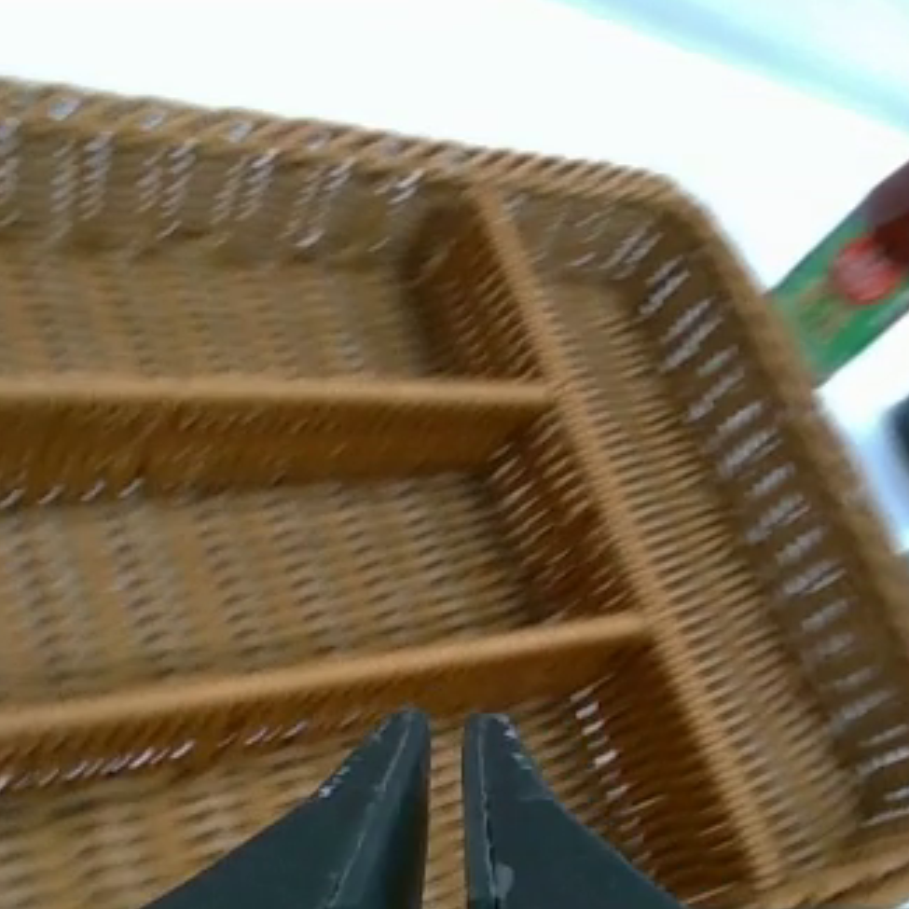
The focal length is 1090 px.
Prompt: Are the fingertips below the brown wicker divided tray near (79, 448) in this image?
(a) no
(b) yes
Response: (b)

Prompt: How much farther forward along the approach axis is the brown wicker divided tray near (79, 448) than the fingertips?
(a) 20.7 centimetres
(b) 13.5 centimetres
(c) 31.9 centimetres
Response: (b)

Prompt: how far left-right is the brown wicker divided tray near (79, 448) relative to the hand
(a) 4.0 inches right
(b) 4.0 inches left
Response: (b)

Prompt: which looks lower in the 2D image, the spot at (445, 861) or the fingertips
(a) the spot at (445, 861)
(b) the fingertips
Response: (a)

